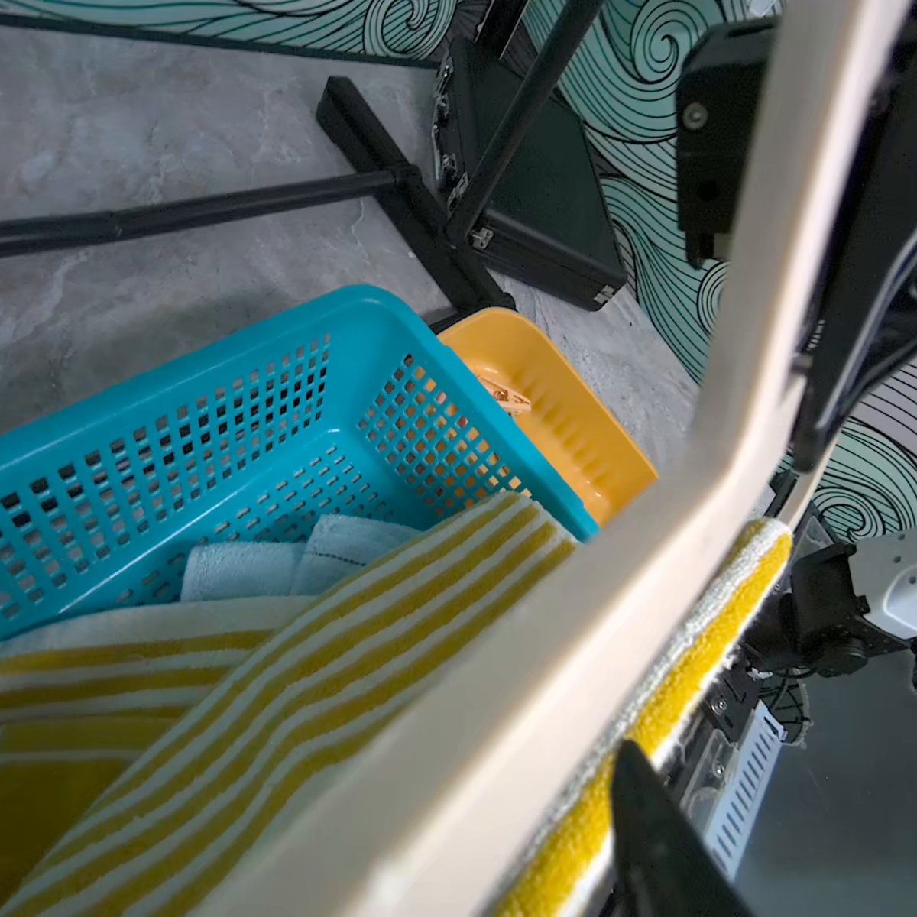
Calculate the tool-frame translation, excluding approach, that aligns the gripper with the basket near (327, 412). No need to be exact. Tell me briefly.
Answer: It's 0.13 m to the left and 0.05 m down.
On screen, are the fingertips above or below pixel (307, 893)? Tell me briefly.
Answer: In the shot, the fingertips are above pixel (307, 893).
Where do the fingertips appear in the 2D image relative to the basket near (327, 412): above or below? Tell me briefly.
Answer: The fingertips appear below the basket near (327, 412) in the 2D image.
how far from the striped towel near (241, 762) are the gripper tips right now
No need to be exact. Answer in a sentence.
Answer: Measured at the fingertips, my distance to the striped towel near (241, 762) is 0.16 m.
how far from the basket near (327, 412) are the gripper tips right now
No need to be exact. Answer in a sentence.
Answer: Measured at the fingertips, my distance to the basket near (327, 412) is 0.32 m.
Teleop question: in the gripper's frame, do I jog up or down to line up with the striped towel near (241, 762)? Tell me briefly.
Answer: You'd move down.
